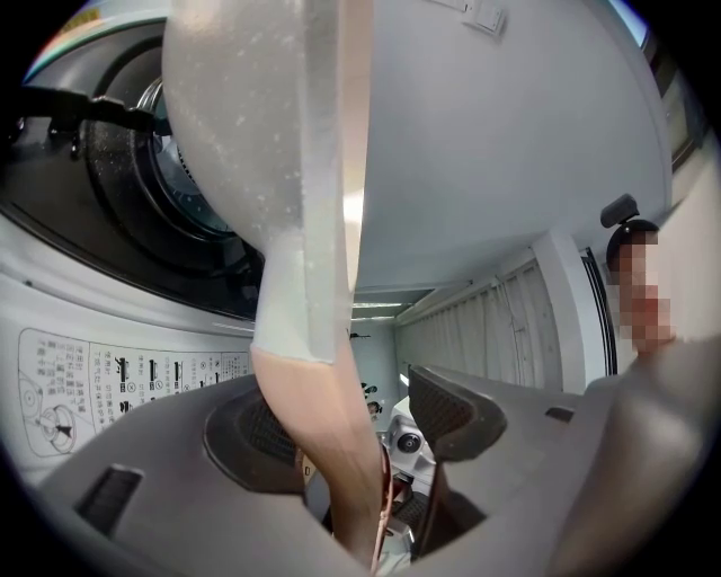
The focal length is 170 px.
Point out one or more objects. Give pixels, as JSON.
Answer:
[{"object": "handle", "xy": [327, 450]}]

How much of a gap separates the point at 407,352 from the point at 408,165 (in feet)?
17.931

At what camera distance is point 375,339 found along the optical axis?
16.553 ft

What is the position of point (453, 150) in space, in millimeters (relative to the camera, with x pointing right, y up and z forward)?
(332, 490, 468)

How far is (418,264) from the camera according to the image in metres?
1.390

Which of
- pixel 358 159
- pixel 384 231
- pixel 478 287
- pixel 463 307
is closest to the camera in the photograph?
pixel 358 159

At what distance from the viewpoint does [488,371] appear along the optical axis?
1.800 meters

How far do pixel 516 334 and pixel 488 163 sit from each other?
70.81 inches

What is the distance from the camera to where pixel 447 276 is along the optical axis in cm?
173.4

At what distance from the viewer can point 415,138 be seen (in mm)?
437

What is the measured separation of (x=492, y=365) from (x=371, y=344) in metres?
3.614

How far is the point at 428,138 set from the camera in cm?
43.3

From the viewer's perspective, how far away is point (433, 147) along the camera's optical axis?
1.524ft

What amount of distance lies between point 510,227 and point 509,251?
1.534 feet

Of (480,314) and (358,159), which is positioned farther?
(480,314)

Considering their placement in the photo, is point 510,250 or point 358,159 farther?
point 510,250

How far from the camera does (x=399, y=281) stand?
1747 mm

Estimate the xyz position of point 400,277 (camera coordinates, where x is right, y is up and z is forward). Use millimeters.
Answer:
(391, 87, 1650)
